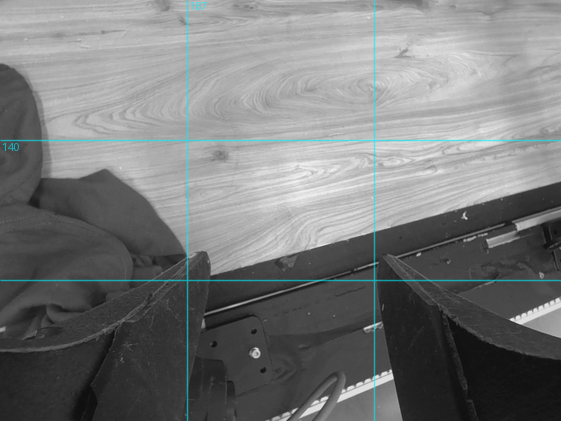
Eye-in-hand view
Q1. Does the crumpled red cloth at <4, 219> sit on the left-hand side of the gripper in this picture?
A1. Yes

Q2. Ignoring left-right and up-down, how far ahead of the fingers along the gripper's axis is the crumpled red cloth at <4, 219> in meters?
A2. 0.094 m

